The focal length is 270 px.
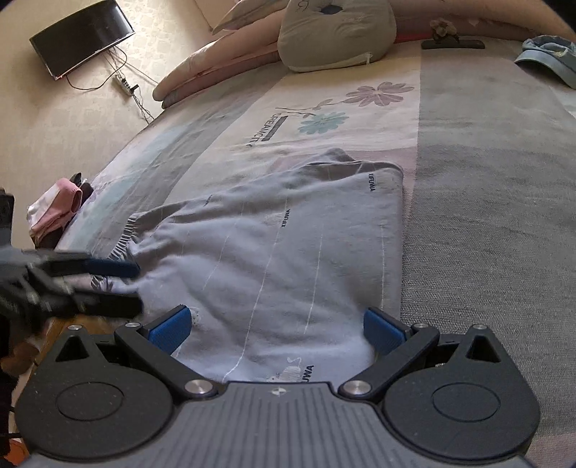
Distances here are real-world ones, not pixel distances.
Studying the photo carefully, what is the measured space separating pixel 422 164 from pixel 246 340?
0.677 ft

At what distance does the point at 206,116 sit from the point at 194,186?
36.5 centimetres

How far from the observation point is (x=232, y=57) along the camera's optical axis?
0.823 metres

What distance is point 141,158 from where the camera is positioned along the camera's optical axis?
657mm

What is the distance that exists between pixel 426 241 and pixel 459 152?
11.5 centimetres

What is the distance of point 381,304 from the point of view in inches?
5.89

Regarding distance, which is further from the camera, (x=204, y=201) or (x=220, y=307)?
(x=204, y=201)

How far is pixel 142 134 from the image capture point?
97.6 cm

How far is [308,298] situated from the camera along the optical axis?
173 millimetres

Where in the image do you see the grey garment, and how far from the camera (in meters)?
(281, 252), 0.206 meters

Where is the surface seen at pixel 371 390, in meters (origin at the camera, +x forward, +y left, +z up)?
(0.054, -0.021, -0.033)

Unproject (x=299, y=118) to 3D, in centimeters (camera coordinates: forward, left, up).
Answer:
(37.7, -2.9, 19.9)

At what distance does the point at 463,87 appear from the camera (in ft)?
0.871

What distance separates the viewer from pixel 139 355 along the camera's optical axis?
0.214 ft

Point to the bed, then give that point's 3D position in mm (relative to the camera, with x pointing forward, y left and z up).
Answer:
(485, 215), at (148, -145, 23)

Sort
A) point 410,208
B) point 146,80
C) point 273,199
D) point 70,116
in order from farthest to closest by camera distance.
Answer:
point 146,80
point 70,116
point 273,199
point 410,208

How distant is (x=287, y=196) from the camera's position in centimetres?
23.8

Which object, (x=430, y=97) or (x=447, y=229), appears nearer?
(x=447, y=229)

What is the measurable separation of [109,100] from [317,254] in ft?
6.285
